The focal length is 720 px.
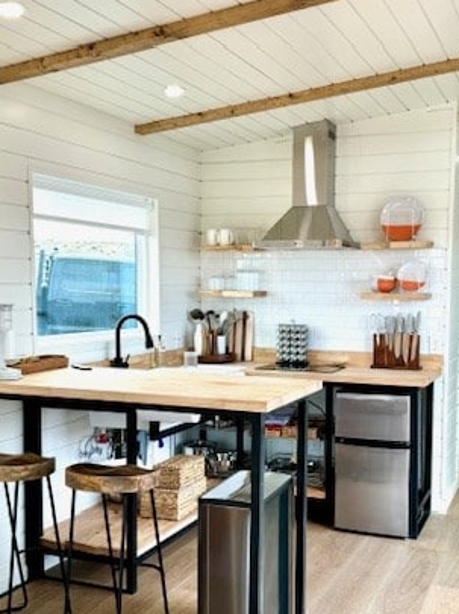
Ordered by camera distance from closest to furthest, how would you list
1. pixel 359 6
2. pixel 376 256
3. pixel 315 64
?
1. pixel 359 6
2. pixel 315 64
3. pixel 376 256

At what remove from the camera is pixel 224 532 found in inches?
108

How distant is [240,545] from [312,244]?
7.93 ft

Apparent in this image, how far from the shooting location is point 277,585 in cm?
292

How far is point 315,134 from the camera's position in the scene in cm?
489

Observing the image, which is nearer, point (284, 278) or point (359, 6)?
point (359, 6)

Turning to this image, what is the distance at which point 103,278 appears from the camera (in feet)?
14.8

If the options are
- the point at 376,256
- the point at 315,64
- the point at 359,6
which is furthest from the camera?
the point at 376,256

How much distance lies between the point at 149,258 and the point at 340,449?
5.93 ft

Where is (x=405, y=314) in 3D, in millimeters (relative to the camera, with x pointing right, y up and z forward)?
(1195, -52, 4826)

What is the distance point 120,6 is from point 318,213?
7.44 feet

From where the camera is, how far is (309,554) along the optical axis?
4.00 m

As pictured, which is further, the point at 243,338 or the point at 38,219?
the point at 243,338

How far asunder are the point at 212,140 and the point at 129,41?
2.07 meters

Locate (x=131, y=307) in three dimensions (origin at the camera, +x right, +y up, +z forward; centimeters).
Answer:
(-65, 0, 480)

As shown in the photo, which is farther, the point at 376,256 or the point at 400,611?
the point at 376,256

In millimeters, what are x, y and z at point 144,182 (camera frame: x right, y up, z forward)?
(-541, 795, 4733)

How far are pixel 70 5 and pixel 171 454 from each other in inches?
119

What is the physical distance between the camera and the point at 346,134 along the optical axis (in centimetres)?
500

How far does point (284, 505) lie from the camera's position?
2.99 meters

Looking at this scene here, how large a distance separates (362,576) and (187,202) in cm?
289

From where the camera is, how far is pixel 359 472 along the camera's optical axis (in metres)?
4.30

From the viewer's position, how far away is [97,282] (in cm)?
443
